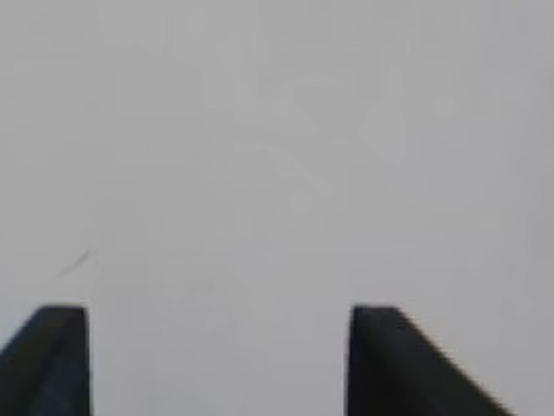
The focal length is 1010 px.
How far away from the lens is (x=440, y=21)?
0.305m

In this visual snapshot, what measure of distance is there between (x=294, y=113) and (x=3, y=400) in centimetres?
21.5

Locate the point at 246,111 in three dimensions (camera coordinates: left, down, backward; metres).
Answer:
(0.009, -0.029, -0.299)

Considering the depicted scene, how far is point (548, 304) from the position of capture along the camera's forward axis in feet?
1.060

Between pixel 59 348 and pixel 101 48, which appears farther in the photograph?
pixel 101 48

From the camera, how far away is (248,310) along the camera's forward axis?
30.7 centimetres

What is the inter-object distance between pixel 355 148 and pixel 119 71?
7.4 centimetres

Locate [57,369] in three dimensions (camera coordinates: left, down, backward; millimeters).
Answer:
(22, 16, -101)

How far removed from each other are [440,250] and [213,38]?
9.5 cm

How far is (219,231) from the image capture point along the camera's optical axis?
0.302m

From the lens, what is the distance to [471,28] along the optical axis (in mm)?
307

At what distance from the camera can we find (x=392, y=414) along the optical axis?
9.9 centimetres

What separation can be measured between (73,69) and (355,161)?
88 mm

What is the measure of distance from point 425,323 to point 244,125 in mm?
83

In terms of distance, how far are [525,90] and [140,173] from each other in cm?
11.9

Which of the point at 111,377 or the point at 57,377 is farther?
the point at 111,377

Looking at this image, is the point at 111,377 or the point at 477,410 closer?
the point at 477,410

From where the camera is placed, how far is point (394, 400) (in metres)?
0.097

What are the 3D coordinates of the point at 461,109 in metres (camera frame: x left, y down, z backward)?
(-0.056, -0.030, -0.310)

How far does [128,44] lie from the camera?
0.952 feet

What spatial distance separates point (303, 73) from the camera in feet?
0.984
